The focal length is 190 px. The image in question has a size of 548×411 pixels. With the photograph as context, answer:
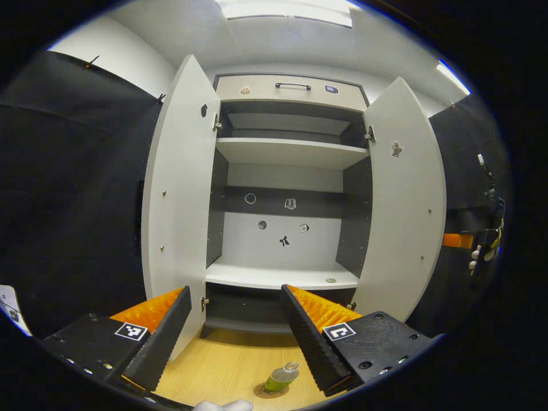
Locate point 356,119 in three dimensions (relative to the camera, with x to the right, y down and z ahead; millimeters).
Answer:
(306, -333, 528)

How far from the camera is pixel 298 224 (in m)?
0.706

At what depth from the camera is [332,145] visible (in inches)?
19.22

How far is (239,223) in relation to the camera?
691 mm

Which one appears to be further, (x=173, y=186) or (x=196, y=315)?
(x=196, y=315)

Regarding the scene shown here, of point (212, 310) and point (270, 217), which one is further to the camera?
point (270, 217)

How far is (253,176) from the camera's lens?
703 mm

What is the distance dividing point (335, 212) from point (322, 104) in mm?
458

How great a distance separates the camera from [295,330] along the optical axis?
0.327ft

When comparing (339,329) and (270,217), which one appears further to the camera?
(270,217)

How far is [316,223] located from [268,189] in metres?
0.244

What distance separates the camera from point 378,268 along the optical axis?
382mm

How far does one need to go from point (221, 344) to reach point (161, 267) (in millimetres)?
518

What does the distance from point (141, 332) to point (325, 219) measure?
0.718m

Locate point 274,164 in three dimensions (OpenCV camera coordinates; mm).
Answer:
(5, -183, 708)

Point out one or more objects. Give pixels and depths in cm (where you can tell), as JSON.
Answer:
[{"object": "drawer", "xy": [293, 87], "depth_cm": 46.2}, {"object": "round coaster", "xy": [263, 394]}, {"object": "white cabinet", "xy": [286, 276], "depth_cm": 52.0}]

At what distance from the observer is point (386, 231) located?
1.261 feet

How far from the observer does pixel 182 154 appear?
0.908 ft
